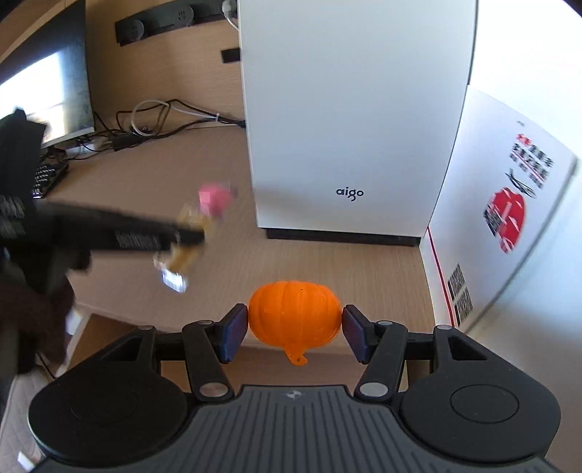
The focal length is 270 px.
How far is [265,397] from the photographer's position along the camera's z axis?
55 millimetres

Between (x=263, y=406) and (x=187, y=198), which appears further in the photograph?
(x=187, y=198)

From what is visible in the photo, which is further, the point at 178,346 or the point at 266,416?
the point at 178,346

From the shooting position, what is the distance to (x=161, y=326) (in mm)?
276

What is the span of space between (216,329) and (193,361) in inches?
1.14

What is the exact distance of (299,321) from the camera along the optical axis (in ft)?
0.395

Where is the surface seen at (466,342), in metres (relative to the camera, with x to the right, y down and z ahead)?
(0.056, 0.032, 0.075)

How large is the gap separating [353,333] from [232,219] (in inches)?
12.46

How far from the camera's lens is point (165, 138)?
0.645 metres

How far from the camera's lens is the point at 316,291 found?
128mm

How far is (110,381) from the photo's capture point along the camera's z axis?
0.051 meters

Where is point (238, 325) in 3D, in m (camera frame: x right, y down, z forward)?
(-0.024, 0.033, 0.109)

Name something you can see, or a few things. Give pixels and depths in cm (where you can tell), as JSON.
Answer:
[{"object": "monitor", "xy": [47, 97]}, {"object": "white computer case", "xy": [349, 109]}, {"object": "white box", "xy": [509, 203]}, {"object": "keyboard", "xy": [45, 174]}, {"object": "small orange pumpkin", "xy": [294, 316], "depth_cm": 12.1}]

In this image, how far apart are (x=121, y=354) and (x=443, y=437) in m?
0.091

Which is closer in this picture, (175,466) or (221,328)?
(175,466)

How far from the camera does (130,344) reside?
0.075 meters

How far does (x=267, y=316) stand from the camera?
122mm
